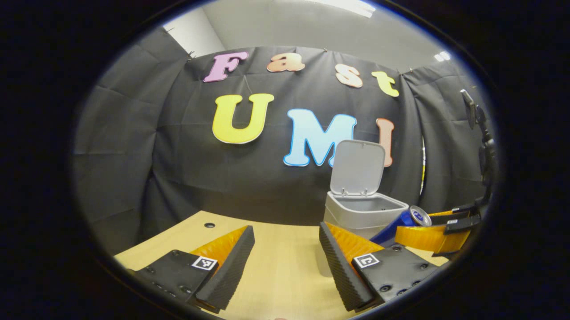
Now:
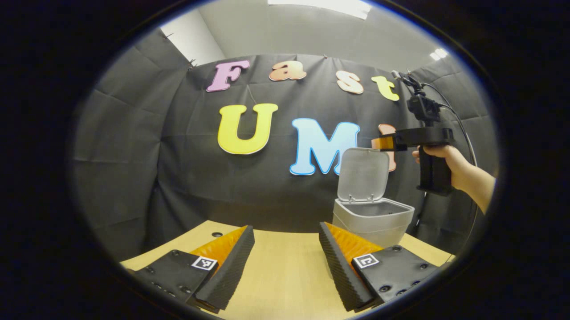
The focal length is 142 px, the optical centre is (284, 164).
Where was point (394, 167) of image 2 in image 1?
[390, 162]
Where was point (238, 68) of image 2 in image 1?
[236, 59]
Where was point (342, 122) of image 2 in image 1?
[338, 114]
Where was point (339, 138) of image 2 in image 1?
[335, 130]
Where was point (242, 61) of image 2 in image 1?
[241, 52]
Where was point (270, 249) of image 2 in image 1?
[263, 241]
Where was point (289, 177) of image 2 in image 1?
[283, 168]
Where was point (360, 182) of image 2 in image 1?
[354, 176]
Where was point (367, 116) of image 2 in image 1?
[365, 109]
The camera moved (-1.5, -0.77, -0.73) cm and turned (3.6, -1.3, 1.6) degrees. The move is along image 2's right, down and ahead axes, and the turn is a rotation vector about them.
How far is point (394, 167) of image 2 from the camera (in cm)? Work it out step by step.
Same point in image 1: (390, 162)
Lens distortion: too large to triangulate
Estimated depth ≈ 66.6 cm
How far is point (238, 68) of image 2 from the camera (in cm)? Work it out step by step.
Same point in image 1: (236, 59)
Lens distortion: too large to triangulate
Estimated depth ≈ 80.9 cm
